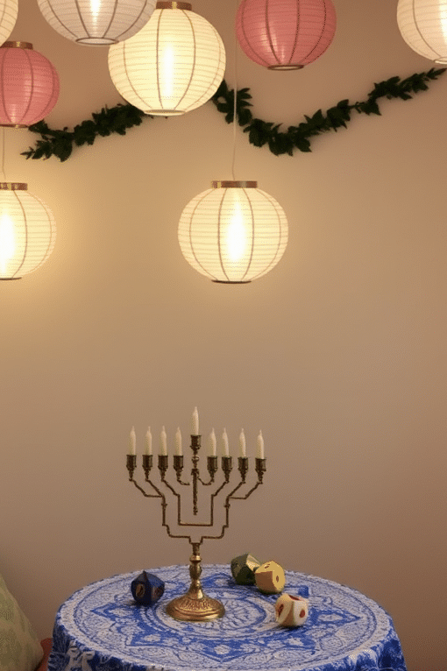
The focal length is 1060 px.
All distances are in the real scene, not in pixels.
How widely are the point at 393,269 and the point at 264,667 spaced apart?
164cm

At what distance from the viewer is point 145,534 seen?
12.0 feet

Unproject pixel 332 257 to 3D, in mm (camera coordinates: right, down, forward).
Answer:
(368, -266, 3594)

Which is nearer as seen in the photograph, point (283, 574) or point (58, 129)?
point (283, 574)

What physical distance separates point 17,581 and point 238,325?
3.88ft

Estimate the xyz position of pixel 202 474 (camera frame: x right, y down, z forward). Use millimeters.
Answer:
(-73, 483, 3694)

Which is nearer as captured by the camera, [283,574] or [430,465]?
[283,574]

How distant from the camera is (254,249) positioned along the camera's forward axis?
116 inches

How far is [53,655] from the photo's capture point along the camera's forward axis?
2.57m

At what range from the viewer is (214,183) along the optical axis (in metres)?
2.95

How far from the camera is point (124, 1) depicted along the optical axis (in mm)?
1920

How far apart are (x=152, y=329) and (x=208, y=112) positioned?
764 mm

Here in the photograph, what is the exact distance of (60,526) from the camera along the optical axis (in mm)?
3680

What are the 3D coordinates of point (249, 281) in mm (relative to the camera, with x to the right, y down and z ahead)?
(77, -162, 3168)

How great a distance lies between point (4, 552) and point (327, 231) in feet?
5.18

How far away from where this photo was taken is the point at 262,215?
294 centimetres

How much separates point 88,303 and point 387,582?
4.61ft

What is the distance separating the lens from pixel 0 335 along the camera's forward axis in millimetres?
3623

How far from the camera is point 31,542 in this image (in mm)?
3681

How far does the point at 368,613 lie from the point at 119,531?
1.19 m
